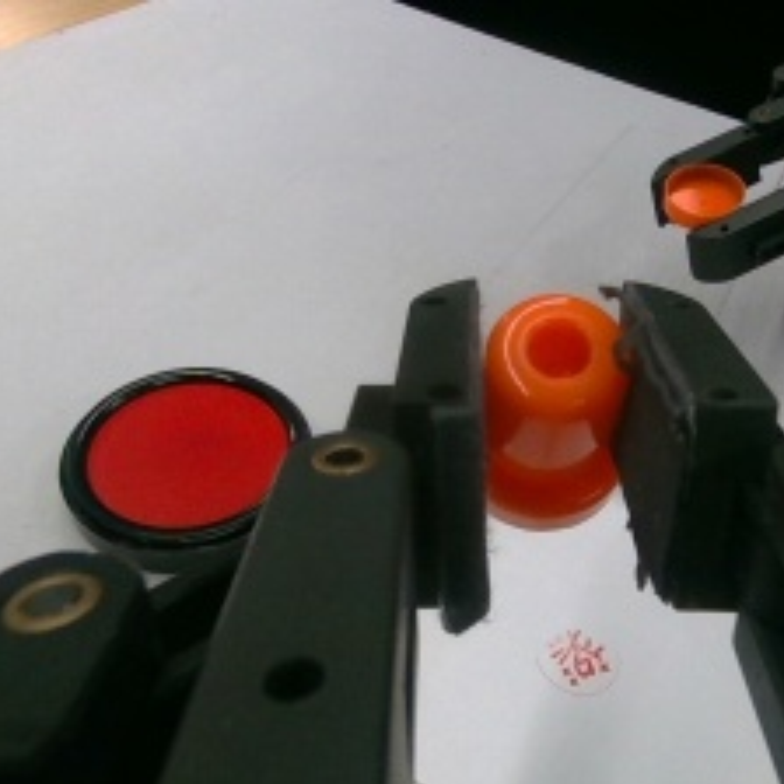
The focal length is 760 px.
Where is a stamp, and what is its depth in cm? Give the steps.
Pixel: (554, 411)
Endpoints: (556, 295), (556, 526)
Span in pixels = 526 - 295 = 231 px
Physical span ≈ 3.2 cm
Distance = focal length · physical span / span in pixels = 760 · 3.2 / 231 = 10.5 cm
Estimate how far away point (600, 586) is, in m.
0.224
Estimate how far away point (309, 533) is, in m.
0.063
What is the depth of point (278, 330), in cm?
27.8
